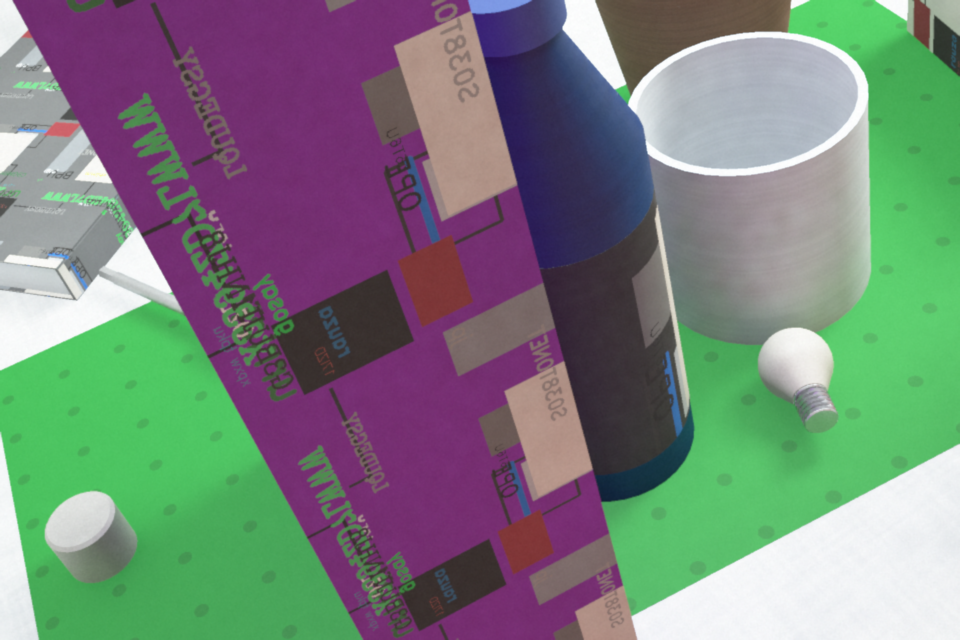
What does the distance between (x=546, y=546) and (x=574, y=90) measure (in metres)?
0.124

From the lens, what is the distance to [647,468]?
1.372 feet

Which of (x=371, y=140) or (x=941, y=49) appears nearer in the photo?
(x=371, y=140)

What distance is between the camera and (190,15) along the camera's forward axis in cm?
17.3

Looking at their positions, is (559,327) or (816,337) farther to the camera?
(816,337)

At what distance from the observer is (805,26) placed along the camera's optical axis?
0.594 m

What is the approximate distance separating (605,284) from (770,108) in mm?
157

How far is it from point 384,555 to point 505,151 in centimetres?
9.2

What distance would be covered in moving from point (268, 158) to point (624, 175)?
0.554 ft

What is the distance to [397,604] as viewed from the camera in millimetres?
266

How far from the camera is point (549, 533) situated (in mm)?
274

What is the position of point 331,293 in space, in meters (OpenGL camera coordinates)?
(-0.025, 0.004, -0.211)

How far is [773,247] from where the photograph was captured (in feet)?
1.401

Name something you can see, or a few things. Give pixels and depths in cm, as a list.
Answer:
- mug (763, 219): 41.9 cm
- bulb (800, 375): 42.0 cm

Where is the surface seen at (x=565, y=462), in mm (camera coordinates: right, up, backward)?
(18, -30, -262)

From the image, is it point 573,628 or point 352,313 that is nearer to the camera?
point 352,313

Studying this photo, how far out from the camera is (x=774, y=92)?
47.3 centimetres

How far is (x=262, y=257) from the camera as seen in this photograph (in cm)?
20.1
